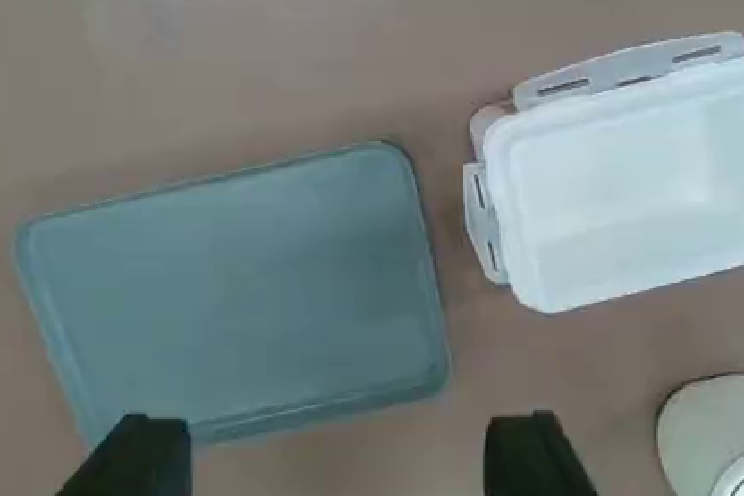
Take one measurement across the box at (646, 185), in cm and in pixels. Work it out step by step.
Actual span ≈ 18.2 cm
Edges: (613, 53), (672, 284)
Apparent span = √((672 − 613)² + (284 − 53)²) = 238 px
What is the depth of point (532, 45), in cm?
58.1
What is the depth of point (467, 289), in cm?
63.7
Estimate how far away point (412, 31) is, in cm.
57.2
